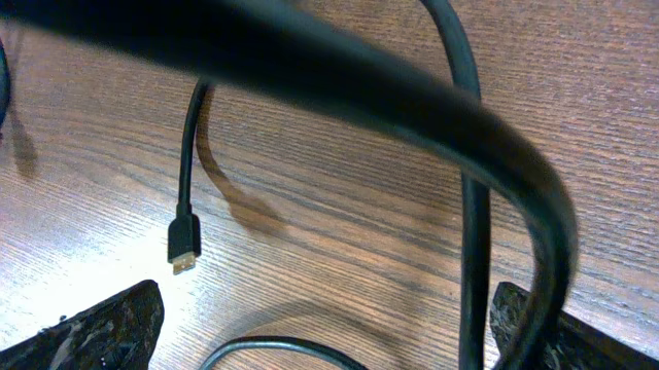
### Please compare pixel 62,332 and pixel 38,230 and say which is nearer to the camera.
Pixel 62,332.

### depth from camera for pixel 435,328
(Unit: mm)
144 mm.

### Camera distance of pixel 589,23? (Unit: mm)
126 mm.

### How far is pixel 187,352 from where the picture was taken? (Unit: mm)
187 mm.

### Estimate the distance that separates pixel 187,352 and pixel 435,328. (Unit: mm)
136 mm.

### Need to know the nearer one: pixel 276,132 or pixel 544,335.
Pixel 544,335.

